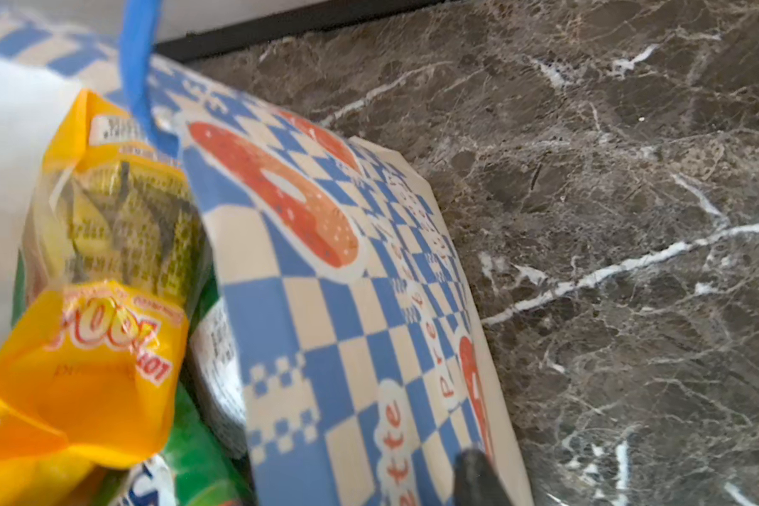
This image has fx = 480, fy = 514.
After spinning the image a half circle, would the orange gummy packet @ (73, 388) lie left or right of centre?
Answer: Right
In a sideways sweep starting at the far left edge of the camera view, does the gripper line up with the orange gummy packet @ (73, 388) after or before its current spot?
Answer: Before
